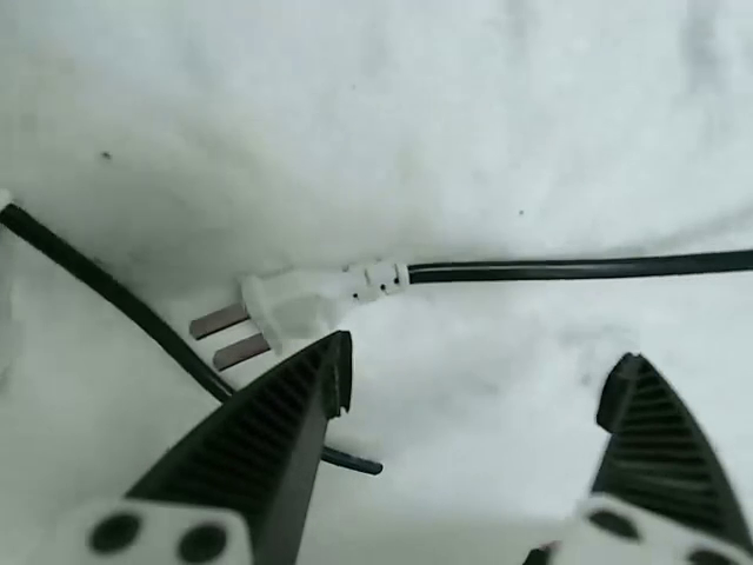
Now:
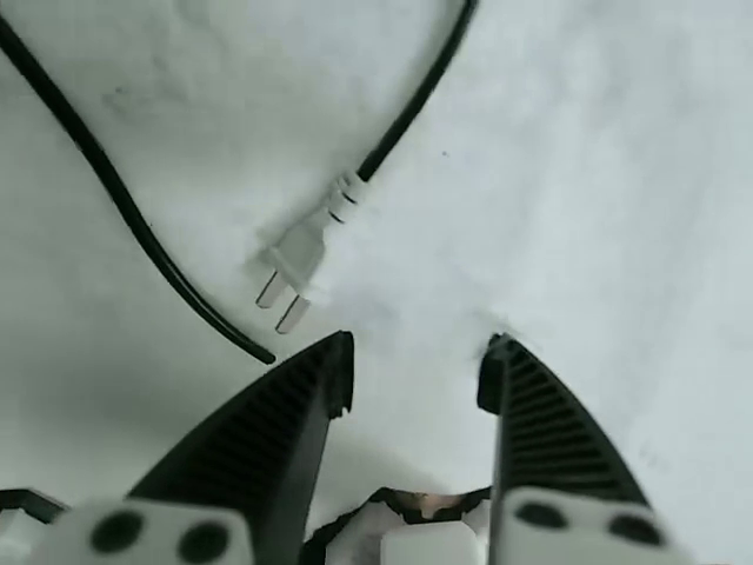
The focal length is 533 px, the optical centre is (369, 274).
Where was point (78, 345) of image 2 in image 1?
hidden
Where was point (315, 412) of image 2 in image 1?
on the gripper
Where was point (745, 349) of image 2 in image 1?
out of view
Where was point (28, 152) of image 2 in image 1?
[73, 319]
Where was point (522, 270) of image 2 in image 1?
[647, 293]
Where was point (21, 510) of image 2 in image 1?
out of view
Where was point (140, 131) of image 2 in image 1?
[178, 267]
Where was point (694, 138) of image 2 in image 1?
out of view
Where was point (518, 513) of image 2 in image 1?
on the gripper
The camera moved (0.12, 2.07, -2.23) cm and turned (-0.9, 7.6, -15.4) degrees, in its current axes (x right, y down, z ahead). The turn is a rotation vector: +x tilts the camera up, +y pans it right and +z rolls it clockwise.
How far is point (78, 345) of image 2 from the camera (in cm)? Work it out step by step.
In image 1: hidden, so can't triangulate
Depth ≈ 19.3 cm
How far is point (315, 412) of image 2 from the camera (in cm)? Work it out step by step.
In image 1: it moves with the camera, so can't triangulate
Depth ≈ 10.9 cm
